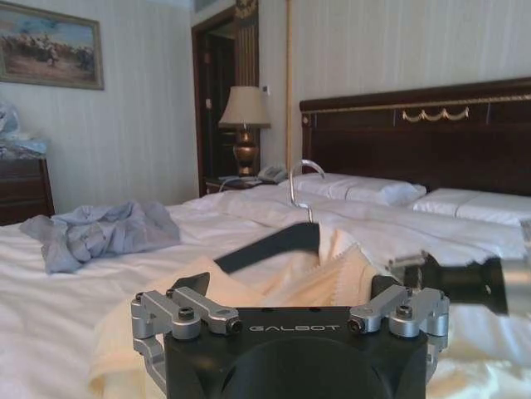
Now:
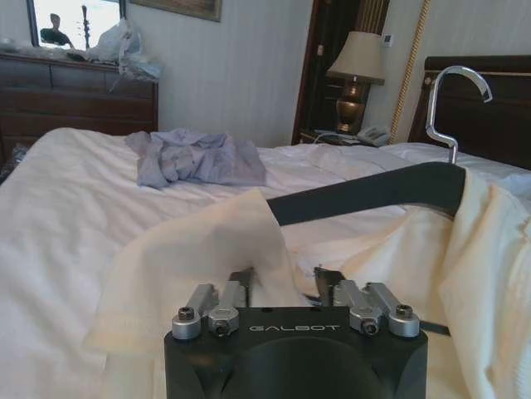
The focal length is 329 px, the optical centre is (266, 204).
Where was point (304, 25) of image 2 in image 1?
[189, 83]
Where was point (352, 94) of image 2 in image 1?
[245, 140]
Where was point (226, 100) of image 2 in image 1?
[124, 163]
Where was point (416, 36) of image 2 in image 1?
[287, 84]
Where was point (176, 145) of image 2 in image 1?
[82, 223]
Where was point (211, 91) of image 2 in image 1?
[106, 156]
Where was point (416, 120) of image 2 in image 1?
[304, 154]
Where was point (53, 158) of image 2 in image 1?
out of view
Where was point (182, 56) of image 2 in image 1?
[68, 128]
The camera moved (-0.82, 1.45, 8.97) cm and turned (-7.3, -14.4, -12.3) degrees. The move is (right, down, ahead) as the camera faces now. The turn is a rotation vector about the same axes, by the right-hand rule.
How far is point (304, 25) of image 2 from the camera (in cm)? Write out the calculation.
In image 1: (189, 83)
Lens distortion: small
Corrected for the turn = (189, 83) rotated by (7.3, 14.4, 12.3) degrees = (304, 30)
Parallax in y = 30 - 25 = 5 px, too small to triangulate
Depth by eye ≈ 330.3 cm
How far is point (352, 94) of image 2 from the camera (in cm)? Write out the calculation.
In image 1: (245, 140)
Lens distortion: small
Corrected for the turn = (245, 140) rotated by (7.3, 14.4, 12.3) degrees = (348, 99)
Parallax in y = 99 - 94 = 5 px, too small to triangulate
Depth by eye ≈ 241.2 cm
